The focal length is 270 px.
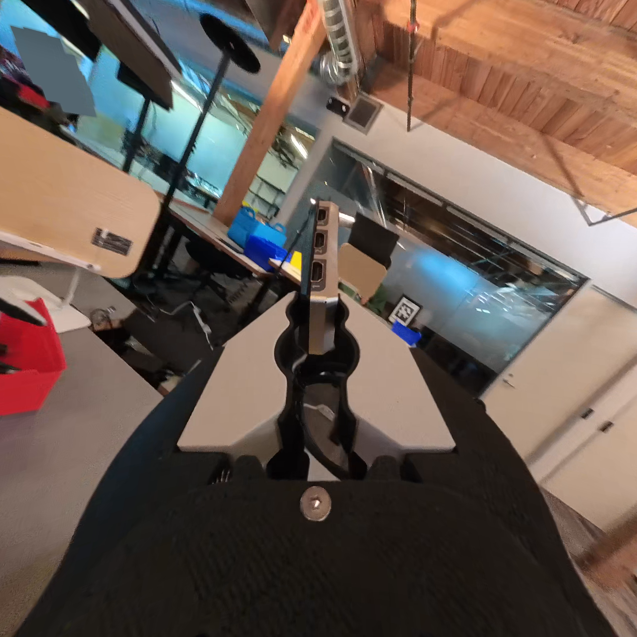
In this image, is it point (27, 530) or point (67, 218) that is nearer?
point (27, 530)

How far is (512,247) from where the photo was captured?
3359 mm

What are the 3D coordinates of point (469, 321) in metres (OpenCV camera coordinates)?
(2.032, 0.042, 3.594)

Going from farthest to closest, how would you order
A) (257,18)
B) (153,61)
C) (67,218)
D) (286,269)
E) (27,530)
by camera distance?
(257,18), (286,269), (153,61), (67,218), (27,530)

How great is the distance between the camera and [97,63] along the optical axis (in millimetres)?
4494

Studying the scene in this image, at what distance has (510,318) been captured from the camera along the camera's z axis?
3.451 meters

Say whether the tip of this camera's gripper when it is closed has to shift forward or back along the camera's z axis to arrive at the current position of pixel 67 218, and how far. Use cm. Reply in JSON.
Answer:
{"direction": "forward", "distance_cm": 41.5}

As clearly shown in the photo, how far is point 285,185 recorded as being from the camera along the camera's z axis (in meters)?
4.166

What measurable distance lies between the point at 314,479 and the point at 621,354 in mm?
4353

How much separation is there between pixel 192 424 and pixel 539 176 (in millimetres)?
4278

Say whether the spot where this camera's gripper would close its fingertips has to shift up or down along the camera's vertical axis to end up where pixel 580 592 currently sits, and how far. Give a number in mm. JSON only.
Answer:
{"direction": "down", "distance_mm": 57}

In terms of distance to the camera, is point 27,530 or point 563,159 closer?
point 27,530

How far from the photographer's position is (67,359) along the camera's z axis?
0.561 m

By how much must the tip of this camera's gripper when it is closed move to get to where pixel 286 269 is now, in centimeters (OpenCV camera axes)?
(-22.3, -32.3, 169.6)

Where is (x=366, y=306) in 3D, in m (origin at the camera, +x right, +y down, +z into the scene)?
(0.438, -0.111, 2.459)

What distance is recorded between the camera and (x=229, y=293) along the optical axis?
326.9cm

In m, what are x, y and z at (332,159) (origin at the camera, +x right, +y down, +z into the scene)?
(0.211, -2.381, 3.992)

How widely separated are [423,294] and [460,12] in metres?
2.652

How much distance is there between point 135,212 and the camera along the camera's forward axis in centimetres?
62.4

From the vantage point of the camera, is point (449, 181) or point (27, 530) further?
point (449, 181)

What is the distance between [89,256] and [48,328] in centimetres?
19.6

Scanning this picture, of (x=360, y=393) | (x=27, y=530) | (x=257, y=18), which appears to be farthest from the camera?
(x=257, y=18)

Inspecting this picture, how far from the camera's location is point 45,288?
699mm

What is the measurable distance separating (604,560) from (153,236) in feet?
15.202

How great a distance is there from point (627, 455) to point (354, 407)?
5139mm

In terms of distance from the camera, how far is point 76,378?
536mm

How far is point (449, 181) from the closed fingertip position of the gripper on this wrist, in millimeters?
4055
